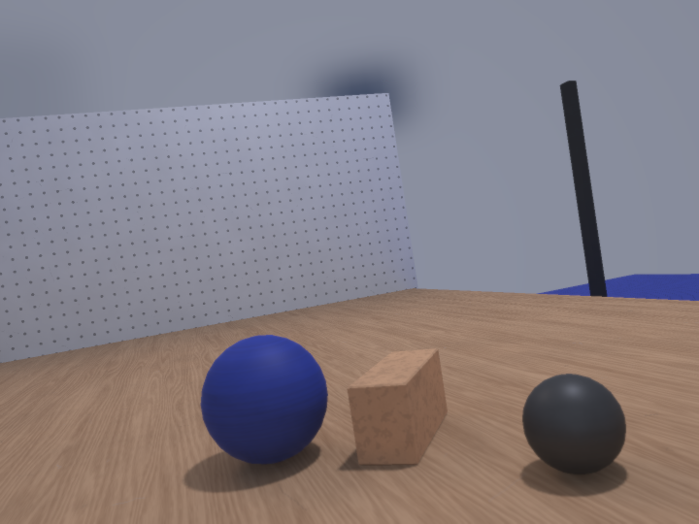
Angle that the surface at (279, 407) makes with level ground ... 89 degrees
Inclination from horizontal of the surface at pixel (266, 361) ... 47 degrees
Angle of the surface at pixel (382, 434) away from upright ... 0 degrees
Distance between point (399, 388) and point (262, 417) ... 7 cm
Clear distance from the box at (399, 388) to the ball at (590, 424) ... 5 cm
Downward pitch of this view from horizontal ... 1 degree
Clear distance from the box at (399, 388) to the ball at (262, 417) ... 2 cm
